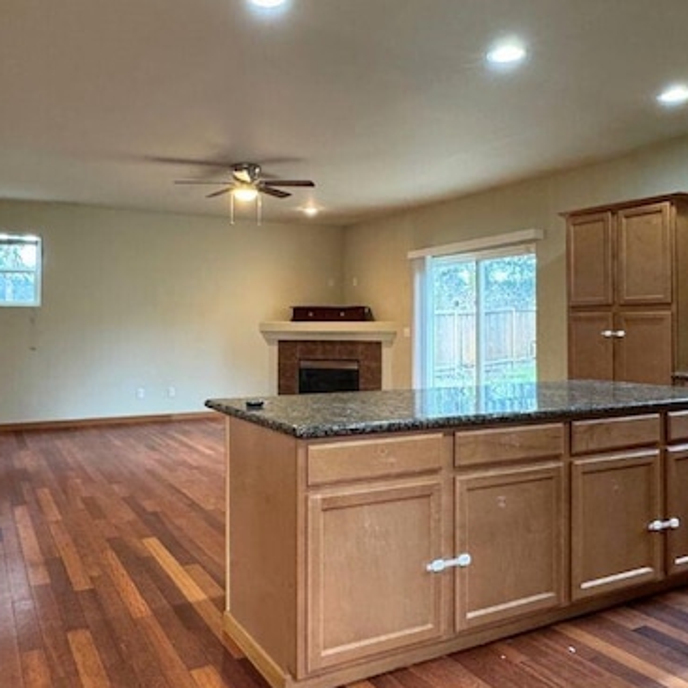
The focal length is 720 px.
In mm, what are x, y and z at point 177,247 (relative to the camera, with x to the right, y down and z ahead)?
(-2068, -1235, 9325)

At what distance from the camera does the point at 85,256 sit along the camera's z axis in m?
8.90

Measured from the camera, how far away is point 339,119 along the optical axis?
16.2 ft

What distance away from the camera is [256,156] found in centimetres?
604

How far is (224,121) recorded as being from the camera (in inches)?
197

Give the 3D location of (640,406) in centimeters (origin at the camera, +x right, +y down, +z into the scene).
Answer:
(126, 27, 296)

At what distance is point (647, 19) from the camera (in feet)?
10.4

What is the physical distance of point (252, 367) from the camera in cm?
981

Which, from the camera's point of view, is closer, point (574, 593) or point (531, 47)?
point (574, 593)

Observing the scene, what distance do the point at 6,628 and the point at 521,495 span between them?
84.6 inches

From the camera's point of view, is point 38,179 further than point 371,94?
Yes

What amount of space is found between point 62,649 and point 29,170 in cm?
506

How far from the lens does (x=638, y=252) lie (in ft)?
16.2

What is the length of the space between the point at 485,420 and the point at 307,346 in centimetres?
700

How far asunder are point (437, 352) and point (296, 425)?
6.28 metres

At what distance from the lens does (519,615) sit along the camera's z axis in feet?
9.09

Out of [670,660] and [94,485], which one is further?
[94,485]

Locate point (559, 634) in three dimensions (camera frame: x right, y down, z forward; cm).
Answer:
(86, 115, 284)

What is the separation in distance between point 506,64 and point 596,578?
265 centimetres

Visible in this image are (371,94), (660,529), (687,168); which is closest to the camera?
(660,529)

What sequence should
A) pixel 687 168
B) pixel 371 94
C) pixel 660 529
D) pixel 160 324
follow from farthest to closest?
1. pixel 160 324
2. pixel 687 168
3. pixel 371 94
4. pixel 660 529

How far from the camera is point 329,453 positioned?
2.37 metres

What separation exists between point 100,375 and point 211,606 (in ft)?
20.6
